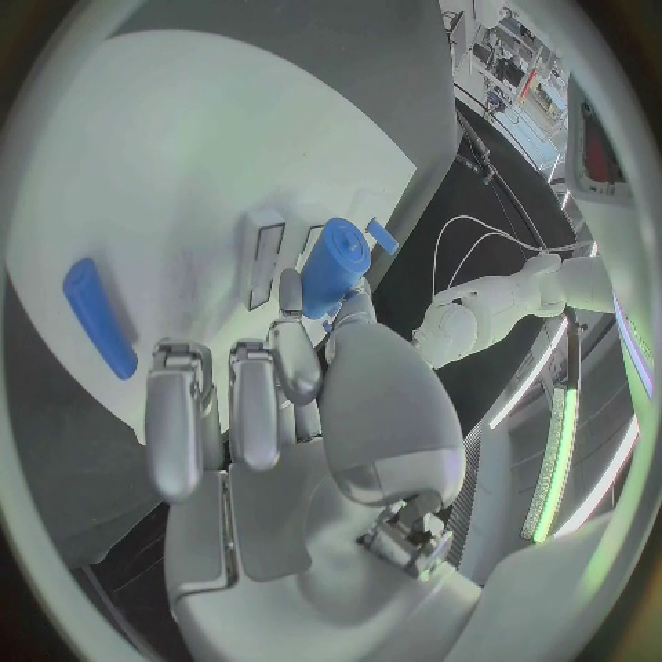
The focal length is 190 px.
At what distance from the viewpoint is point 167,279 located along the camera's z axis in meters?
0.07

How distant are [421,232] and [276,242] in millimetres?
681

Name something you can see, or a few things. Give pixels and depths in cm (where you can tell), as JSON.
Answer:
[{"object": "board", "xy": [179, 166], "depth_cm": 4.6}, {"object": "blue bar", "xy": [99, 317]}, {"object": "cylinder", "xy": [331, 269]}]

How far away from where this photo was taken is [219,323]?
0.12m

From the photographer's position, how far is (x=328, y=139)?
91mm

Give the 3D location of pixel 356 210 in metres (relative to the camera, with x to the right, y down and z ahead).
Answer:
(0.034, -0.099, 0.174)

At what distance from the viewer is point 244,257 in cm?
10.0

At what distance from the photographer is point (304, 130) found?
0.249 ft

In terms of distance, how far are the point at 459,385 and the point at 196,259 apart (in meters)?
1.12

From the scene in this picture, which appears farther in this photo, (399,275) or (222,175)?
(399,275)

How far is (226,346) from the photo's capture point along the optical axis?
0.15 metres

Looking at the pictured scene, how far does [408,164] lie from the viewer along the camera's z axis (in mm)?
199

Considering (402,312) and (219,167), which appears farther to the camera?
(402,312)

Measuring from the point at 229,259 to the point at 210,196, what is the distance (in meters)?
0.04

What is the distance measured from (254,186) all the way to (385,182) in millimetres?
170

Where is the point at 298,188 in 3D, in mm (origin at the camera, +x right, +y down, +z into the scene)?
(-15, -70, 102)

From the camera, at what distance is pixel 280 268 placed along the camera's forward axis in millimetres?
121

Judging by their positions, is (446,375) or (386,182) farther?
(446,375)
